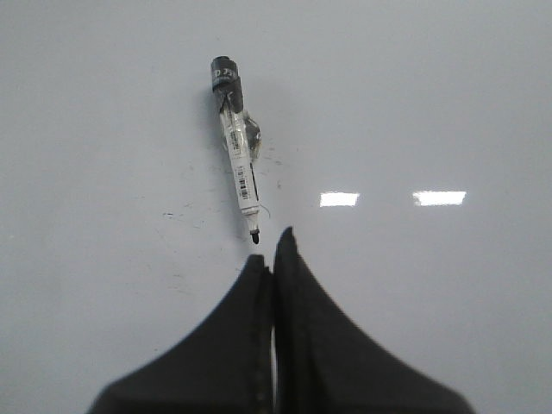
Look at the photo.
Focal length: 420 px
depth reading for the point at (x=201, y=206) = 32 centimetres
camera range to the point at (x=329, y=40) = 34 centimetres
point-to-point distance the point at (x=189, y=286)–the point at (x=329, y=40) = 22 centimetres
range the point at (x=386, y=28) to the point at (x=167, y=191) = 21 centimetres
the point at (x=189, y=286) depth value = 32 centimetres
